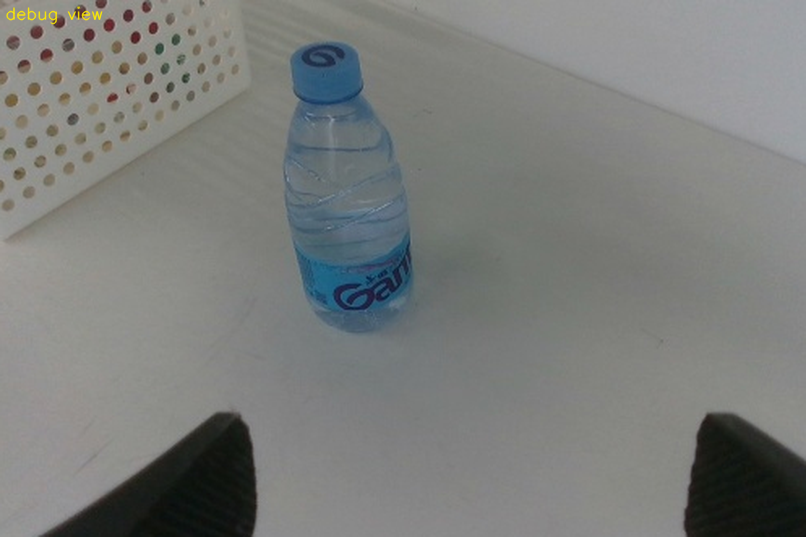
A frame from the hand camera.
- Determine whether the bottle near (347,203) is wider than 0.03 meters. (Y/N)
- Y
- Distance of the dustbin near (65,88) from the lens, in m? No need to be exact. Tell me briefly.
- 0.47 meters, roughly.
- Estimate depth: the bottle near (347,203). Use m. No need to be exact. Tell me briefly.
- The camera is 0.36 meters from the bottle near (347,203).
